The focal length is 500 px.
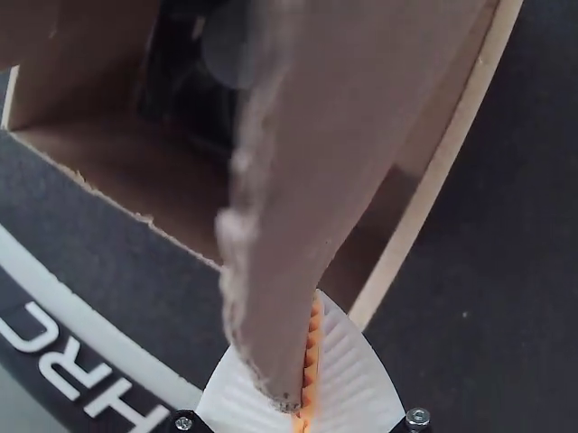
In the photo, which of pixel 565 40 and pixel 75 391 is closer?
pixel 565 40

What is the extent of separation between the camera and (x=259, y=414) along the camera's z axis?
0.363 feet

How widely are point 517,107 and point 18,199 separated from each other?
0.327 m

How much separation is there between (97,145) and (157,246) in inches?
3.46

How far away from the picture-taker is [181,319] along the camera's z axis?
281mm

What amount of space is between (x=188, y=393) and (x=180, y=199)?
6.42 inches

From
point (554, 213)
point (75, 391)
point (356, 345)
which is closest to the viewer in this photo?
point (356, 345)

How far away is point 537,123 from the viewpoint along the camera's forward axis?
18.9cm

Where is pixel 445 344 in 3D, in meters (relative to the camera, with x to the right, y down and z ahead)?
(0.073, 0.057, 0.229)

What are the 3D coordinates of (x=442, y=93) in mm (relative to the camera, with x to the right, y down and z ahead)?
(64, -58, 201)

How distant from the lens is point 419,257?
0.223m

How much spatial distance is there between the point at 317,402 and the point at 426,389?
0.145 m

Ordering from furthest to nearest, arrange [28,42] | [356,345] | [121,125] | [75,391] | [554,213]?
[75,391], [121,125], [554,213], [28,42], [356,345]

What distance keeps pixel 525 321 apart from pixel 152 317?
213 millimetres

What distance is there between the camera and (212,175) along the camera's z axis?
22.1cm

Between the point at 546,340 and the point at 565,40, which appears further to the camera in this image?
the point at 546,340

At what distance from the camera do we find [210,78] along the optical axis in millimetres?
229

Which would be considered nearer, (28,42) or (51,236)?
(28,42)

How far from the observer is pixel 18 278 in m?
0.341

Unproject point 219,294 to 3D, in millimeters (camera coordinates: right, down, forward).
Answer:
(-41, 37, 266)

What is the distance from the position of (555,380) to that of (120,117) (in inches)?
10.32

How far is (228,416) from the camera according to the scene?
109 mm

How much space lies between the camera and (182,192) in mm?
195
